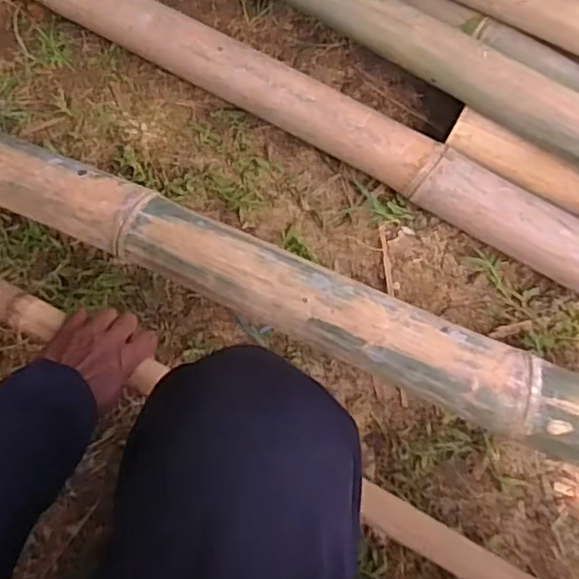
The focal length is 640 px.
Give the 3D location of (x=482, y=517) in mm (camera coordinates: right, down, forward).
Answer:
(203, 231, 743)

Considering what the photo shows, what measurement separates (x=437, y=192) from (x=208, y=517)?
0.576 metres

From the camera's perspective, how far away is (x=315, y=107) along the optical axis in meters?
0.809

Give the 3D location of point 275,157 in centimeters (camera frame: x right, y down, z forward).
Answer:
(-2.2, -19.5, 89.1)

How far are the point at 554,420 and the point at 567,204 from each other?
12.79 inches

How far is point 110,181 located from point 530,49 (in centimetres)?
56.7

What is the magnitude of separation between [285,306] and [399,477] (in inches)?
9.85

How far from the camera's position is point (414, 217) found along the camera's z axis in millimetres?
859

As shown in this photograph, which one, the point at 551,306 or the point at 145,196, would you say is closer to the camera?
the point at 145,196

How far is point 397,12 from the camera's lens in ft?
2.573

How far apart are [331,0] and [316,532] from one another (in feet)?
2.283

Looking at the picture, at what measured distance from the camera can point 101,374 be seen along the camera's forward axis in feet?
1.854

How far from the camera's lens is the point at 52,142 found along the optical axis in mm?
868

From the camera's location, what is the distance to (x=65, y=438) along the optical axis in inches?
20.90

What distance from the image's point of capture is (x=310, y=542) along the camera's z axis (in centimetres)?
32.7

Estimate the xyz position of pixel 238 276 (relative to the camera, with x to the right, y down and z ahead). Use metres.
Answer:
(-0.054, -0.020, 0.660)

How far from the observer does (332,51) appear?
95.3cm

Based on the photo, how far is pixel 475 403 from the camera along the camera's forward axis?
2.063 feet

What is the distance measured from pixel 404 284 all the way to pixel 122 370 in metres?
0.403
